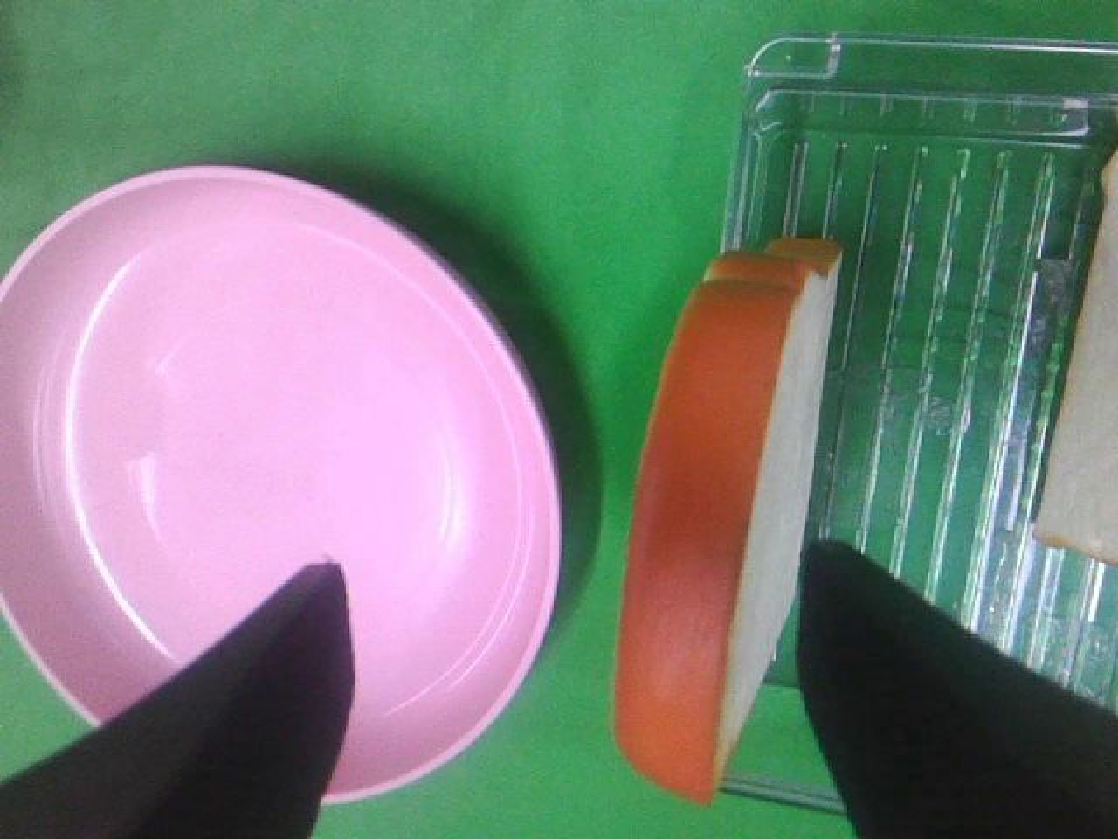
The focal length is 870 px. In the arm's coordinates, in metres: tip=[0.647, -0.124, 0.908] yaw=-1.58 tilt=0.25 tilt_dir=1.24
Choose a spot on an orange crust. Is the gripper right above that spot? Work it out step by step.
Orange crust: pixel (708, 427)
Going straight down, the gripper lands at: (676, 340)
Gap right in the image ≈ 0.017 m
Gap up in the image ≈ 0.015 m, ignoring height (the point only appears below the landing spot because of the viewpoint)
Image right, in the arm's axes = (cos(yaw), sin(yaw)) = (cos(-1.58), sin(-1.58)) = (-0.009, -1.000)
Image up, in the arm's axes = (-sin(yaw), cos(yaw)) = (1.000, -0.009)
Move = gap right × image right + gap up × image up = 0.017 × (-0.009, -1.000) + 0.015 × (1.000, -0.009) = (0.015, -0.017) m
New position = tip + move = (0.647, -0.124) + (0.015, -0.017) = (0.662, -0.141) m
Length of the move = √(0.015² + (-0.017)²) = 0.023 m
Lined up (within 0.02 m)? 0.023 ≥ 0.02, so no
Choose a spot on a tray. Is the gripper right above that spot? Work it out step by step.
Tray: pixel (949, 158)
Going straight down, the gripper lands at: (676, 340)
Gap right in the image ≈ 0.076 m
Gap up in the image ≈ 0.058 m
Image right, in the arm's axes = (cos(yaw), sin(yaw)) = (cos(-1.58), sin(-1.58)) = (-0.009, -1.000)
Image up, in the arm's axes = (-sin(yaw), cos(yaw)) = (1.000, -0.009)
Move = gap right × image right + gap up × image up = 0.076 × (-0.009, -1.000) + 0.058 × (1.000, -0.009) = (0.057, -0.077) m
New position = tip + move = (0.647, -0.124) + (0.057, -0.077) = (0.704, -0.201) m
Length of the move = √(0.057² + (-0.077)²) = 0.096 m
Lined up (within 0.02 m)? 0.096 ≥ 0.02, so no
